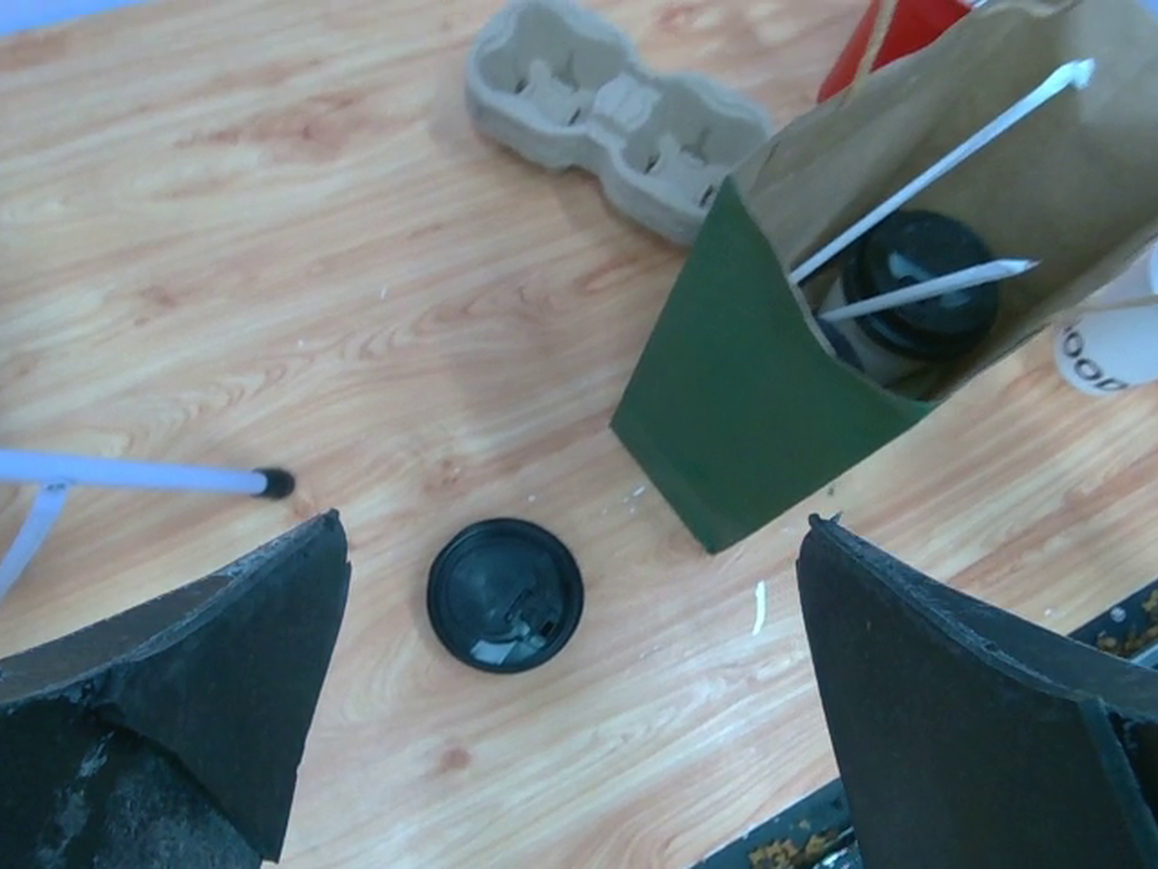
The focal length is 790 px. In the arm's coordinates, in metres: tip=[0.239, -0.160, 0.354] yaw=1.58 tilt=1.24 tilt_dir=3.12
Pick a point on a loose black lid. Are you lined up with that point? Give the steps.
Loose black lid: at (505, 594)
Where the gripper would land if lowered vertically: (516, 660)
Gap right in the picture ~ -0.008 m
Gap up in the picture ~ 0.038 m
Picture right, in the arm's axes = (cos(yaw), sin(yaw)) = (cos(1.58), sin(1.58)) = (-0.009, 1.000)
Picture up, in the arm's axes = (-sin(yaw), cos(yaw)) = (-1.000, -0.009)
Move = gap right * picture right + gap up * picture up = -0.008 * (-0.009, 1.000) + 0.038 * (-1.000, -0.009) = (-0.038, -0.008) m
New position = tip + move = (0.239, -0.160) + (-0.038, -0.008) = (0.201, -0.168) m
Distance to move = sqrt((-0.038)**2 + (-0.008)**2) = 0.039 m
Lined up (within 0.02 m)? 0.039 >= 0.02, so no
